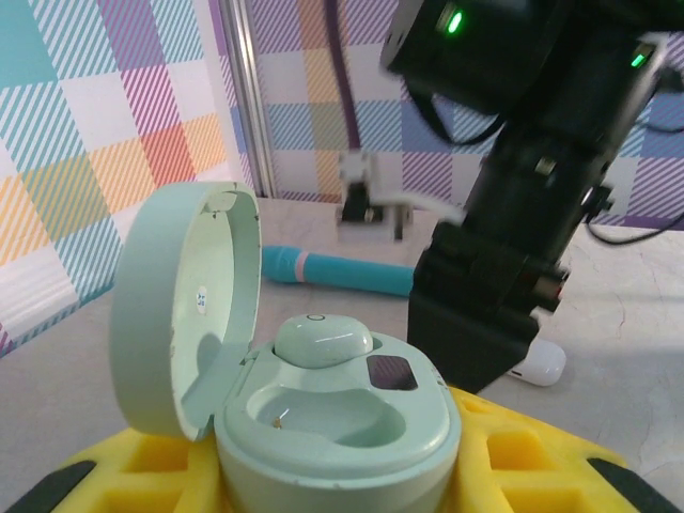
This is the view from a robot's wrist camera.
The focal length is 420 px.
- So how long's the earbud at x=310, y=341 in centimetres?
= 2.0
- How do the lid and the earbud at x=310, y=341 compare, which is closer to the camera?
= lid
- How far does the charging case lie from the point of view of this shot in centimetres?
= 6.2
